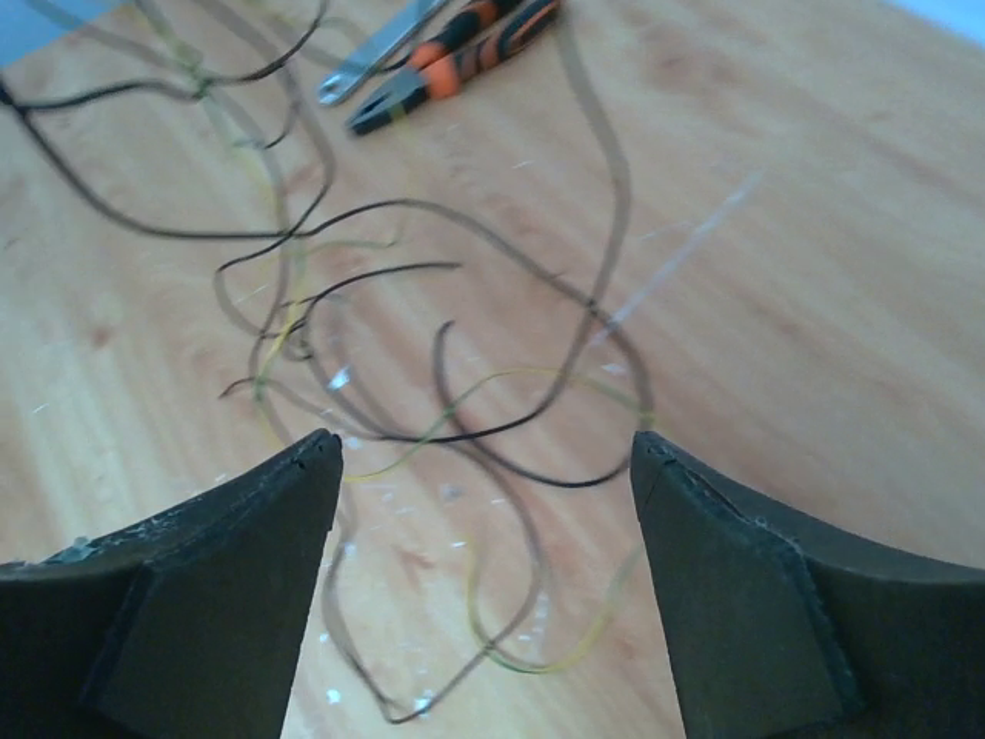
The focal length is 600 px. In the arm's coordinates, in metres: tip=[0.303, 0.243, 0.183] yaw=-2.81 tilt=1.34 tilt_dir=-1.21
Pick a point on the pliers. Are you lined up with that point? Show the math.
Pliers: pixel (436, 70)
Spot straight below the gripper: (516, 558)
Offset right in the image ≈ -0.051 m
Offset up in the image ≈ 0.340 m
Image right, in the arm's axes = (cos(yaw), sin(yaw)) = (cos(-2.81), sin(-2.81)) = (-0.946, -0.326)
Image up, in the arm's axes = (-sin(yaw), cos(yaw)) = (0.326, -0.946)
Move = offset right × image right + offset up × image up = -0.051 × (-0.946, -0.326) + 0.340 × (0.326, -0.946) = (0.159, -0.305) m
New position = tip + move = (0.303, 0.243) + (0.159, -0.305) = (0.462, -0.062) m
Distance to move = √(0.159² + (-0.305)²) = 0.344 m
Lined up (within 0.02 m)? 0.344 ≥ 0.02, so no
